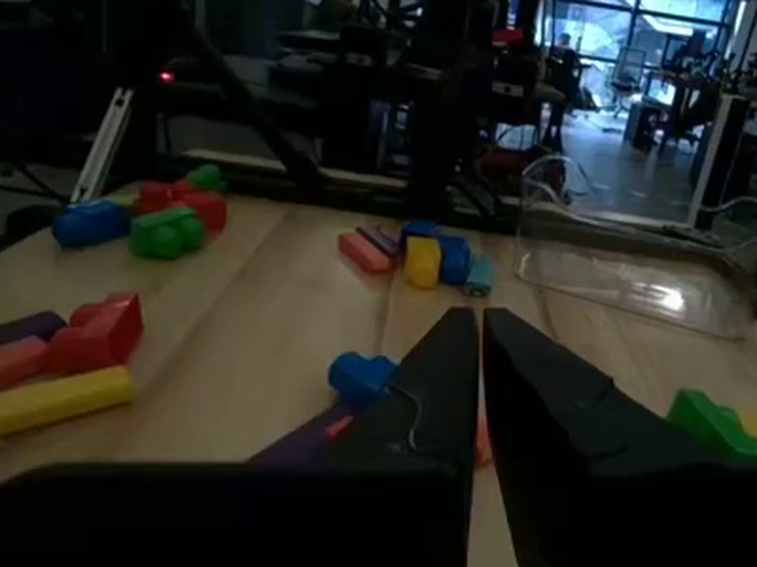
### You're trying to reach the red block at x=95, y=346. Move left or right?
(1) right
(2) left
(2) left

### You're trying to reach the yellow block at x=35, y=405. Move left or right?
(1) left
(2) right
(1) left

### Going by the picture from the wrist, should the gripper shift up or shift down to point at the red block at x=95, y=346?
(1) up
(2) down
(2) down

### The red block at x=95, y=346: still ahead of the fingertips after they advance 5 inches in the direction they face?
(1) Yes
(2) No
(1) Yes

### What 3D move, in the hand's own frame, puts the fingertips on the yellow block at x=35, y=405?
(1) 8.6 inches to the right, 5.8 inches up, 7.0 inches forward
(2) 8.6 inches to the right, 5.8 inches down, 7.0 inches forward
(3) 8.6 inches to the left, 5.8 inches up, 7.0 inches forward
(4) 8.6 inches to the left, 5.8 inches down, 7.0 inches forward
(4) 8.6 inches to the left, 5.8 inches down, 7.0 inches forward

